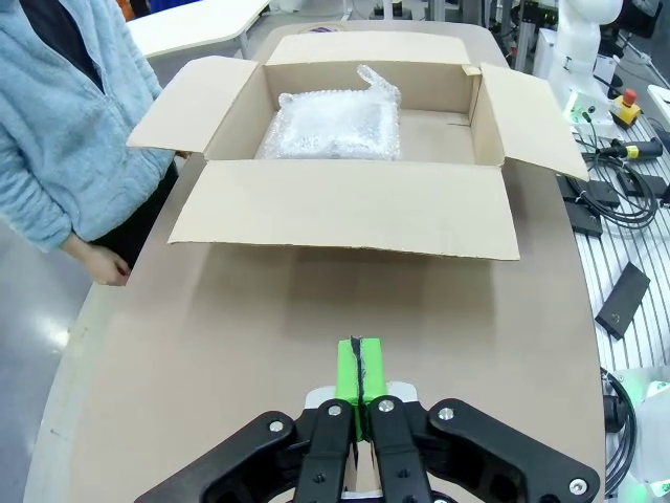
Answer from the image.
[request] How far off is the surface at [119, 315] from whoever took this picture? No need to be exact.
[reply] 17 inches
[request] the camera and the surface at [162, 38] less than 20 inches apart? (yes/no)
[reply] No
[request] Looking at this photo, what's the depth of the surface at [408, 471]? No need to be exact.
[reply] 3 inches
